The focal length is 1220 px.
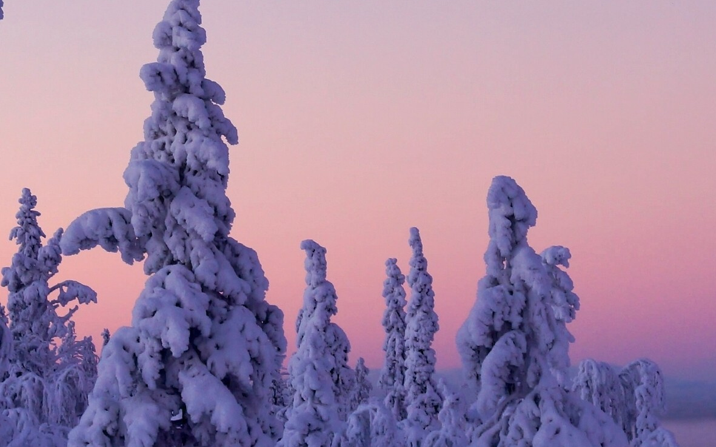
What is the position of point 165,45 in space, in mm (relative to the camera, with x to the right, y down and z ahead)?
(-3841, -3544, 24127)

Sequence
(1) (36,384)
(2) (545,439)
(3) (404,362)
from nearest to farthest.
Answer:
(2) (545,439) < (1) (36,384) < (3) (404,362)

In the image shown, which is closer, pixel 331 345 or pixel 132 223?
pixel 132 223

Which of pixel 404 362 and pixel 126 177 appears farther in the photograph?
pixel 404 362

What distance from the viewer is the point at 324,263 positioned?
167ft

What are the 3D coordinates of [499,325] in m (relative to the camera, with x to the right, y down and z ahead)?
(2.53, 1.85, 22.47)

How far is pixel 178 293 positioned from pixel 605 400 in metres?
28.1

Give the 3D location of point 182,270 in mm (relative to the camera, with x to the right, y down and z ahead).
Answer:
(-3389, 904, 23341)

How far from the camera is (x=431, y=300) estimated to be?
59.5m

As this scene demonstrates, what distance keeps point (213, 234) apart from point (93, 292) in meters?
22.4

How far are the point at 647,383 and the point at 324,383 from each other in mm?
13965

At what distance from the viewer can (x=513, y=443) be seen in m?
22.4

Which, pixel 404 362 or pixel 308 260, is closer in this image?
pixel 308 260

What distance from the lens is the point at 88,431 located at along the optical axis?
2333 centimetres

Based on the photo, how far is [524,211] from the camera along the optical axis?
22.4 metres

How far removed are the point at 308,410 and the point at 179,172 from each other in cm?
1651

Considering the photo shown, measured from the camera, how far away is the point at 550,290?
73.0 ft

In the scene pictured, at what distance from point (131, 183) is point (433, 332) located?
37.4 m

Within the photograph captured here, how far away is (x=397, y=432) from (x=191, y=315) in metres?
34.7

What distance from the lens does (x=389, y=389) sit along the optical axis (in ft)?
204

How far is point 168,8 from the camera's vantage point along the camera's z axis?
24185mm

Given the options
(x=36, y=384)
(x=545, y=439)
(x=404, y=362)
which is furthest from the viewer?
(x=404, y=362)

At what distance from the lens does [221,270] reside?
77.0 feet
